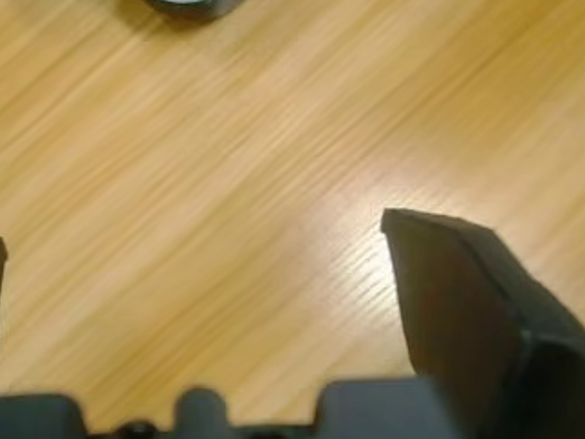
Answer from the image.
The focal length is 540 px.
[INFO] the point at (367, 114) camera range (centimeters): 29.2
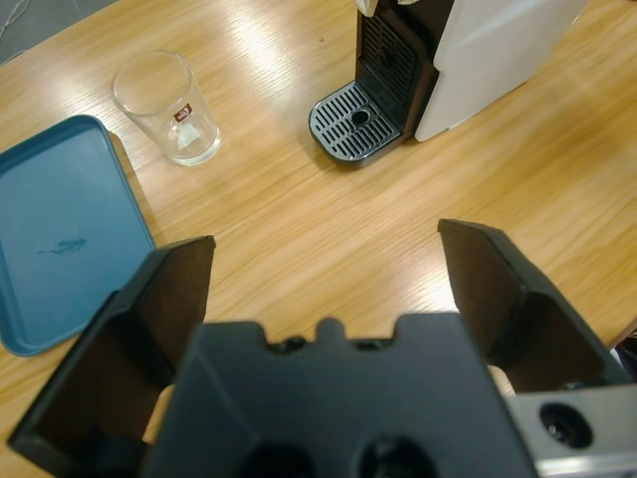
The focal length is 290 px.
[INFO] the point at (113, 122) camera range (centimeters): 34.6
